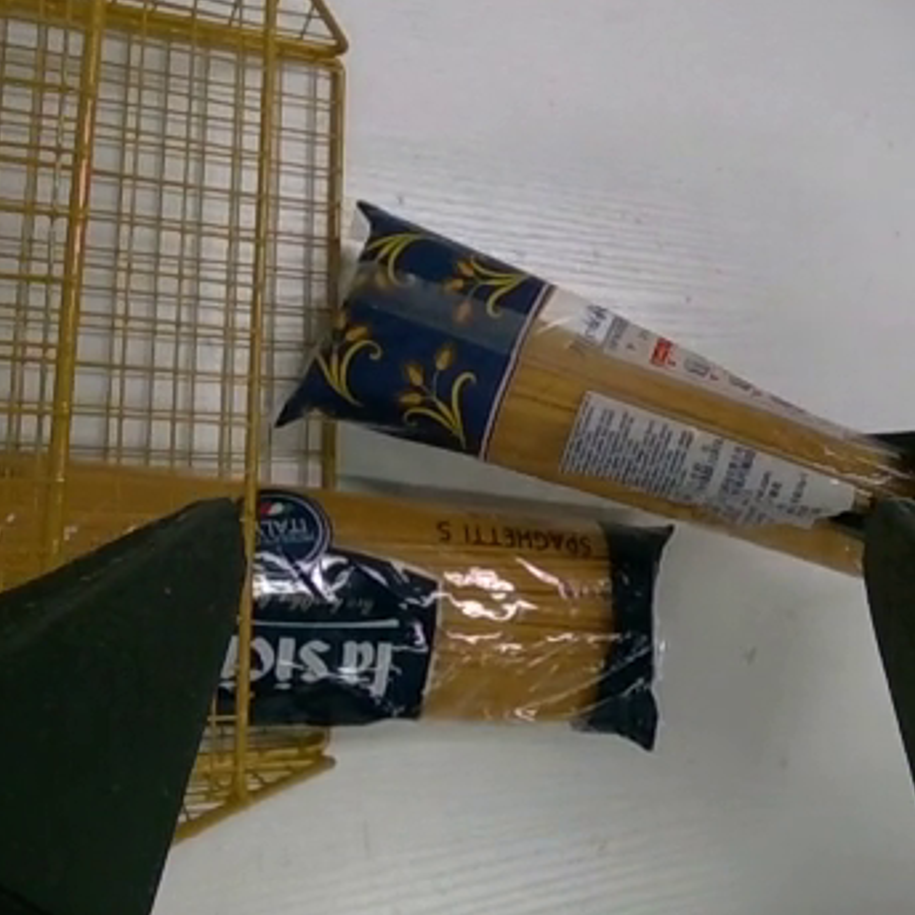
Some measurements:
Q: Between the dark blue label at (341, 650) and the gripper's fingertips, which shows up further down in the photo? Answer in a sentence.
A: The dark blue label at (341, 650) is further down in the photo.
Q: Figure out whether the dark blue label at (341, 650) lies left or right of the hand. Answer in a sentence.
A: Aligning the TCP with the dark blue label at (341, 650) requires a shift to the left.
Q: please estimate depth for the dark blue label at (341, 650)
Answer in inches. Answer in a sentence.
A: Seen from the camera, the dark blue label at (341, 650) lies at a depth of 12.5 in.
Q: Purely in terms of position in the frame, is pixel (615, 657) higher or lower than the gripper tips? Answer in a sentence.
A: Pixel (615, 657) is lower in the frame.
